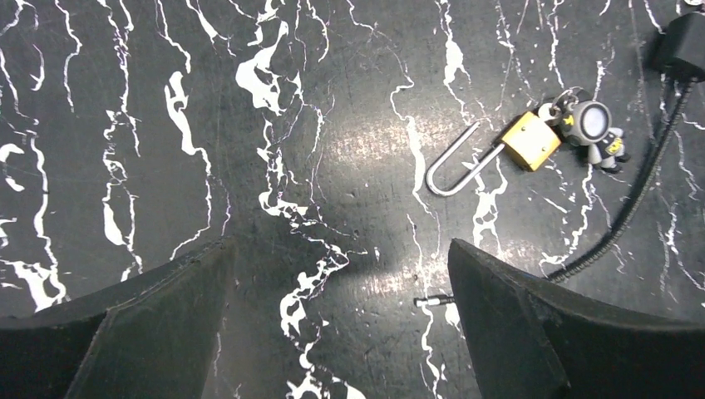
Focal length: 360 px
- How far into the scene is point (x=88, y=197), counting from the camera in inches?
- 8.8 in
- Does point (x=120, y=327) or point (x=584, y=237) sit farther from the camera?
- point (x=584, y=237)
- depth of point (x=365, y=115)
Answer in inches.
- 9.1 in
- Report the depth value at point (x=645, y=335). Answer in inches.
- 2.1 in
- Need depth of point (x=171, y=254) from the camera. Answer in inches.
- 8.9 in
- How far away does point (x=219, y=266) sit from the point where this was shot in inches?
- 5.2 in
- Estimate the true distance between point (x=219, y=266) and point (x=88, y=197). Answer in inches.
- 5.8 in
